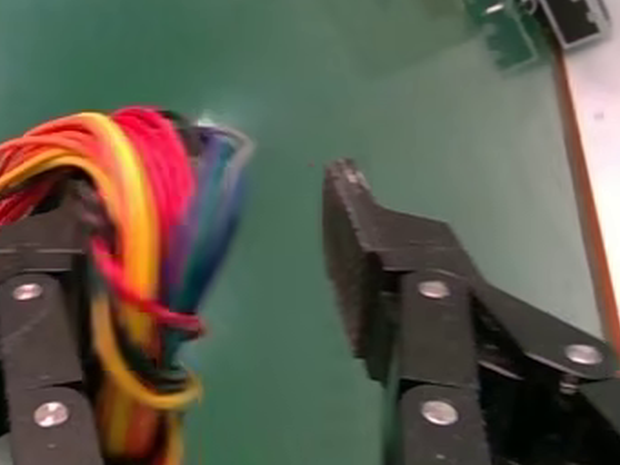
Of the surface at column 439, row 95 and the surface at column 302, row 180, the camera is closer to the surface at column 302, row 180.
Depth-wise, of the surface at column 44, row 15 and the surface at column 615, row 138, the nearer is the surface at column 44, row 15.
When the surface at column 499, row 235 and the surface at column 211, row 2 are compared by distance to the camera, the closer is the surface at column 211, row 2.
The surface at column 211, row 2 and the surface at column 615, row 138 sit about 4.5 meters from each other.
Along the camera's viewing axis, the surface at column 413, row 200 is 3.7 meters out.
The actual distance between the surface at column 413, row 200 and the surface at column 439, row 95 is close to 1.1 meters.
distance from the surface at column 499, row 235 to the surface at column 302, row 180 is roughly 2.2 meters
